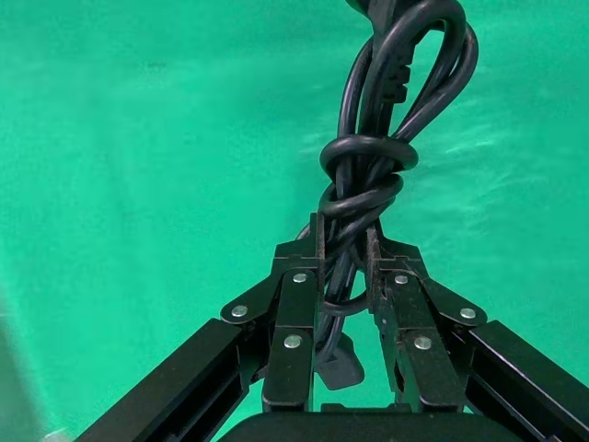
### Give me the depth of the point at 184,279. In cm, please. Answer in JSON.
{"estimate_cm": 33}

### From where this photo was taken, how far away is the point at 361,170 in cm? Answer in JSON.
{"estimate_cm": 15}

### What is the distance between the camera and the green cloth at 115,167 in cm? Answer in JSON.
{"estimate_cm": 31}

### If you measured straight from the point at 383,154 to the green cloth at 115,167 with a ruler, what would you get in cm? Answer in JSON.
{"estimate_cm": 24}

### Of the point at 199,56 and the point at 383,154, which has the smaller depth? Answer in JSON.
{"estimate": "point at 383,154"}

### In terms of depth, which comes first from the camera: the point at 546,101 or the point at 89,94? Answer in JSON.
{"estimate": "point at 546,101"}

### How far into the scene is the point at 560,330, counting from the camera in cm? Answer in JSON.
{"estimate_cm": 27}

